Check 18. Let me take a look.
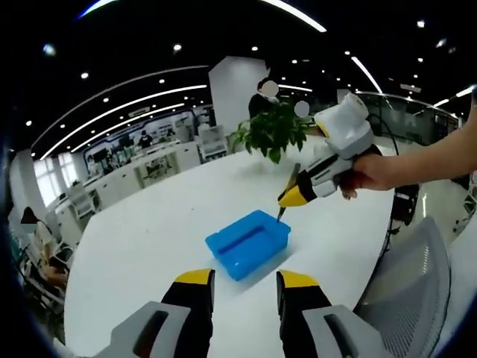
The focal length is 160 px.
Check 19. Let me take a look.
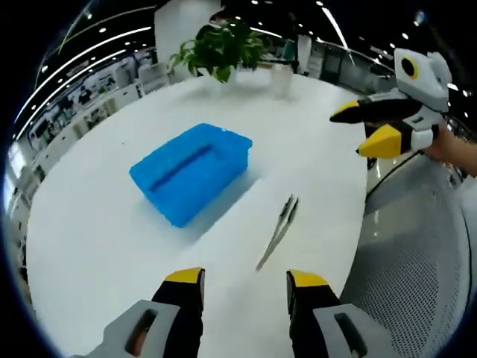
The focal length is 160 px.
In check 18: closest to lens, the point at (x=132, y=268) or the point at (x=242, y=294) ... the point at (x=242, y=294)
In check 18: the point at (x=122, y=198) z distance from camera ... 1.976 m
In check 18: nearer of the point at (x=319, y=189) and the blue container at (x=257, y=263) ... the point at (x=319, y=189)
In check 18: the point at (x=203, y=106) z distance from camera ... 4.621 m
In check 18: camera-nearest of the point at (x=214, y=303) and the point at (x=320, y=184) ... the point at (x=320, y=184)
